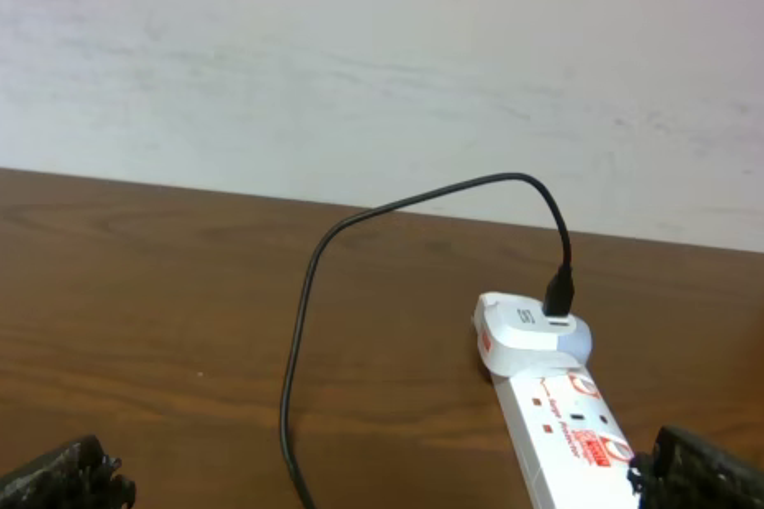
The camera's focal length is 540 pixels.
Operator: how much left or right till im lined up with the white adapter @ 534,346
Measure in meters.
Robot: 0.104 m to the right
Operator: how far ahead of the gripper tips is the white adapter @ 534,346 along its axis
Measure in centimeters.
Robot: roughly 22.2 cm
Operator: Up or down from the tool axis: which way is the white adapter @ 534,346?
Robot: down
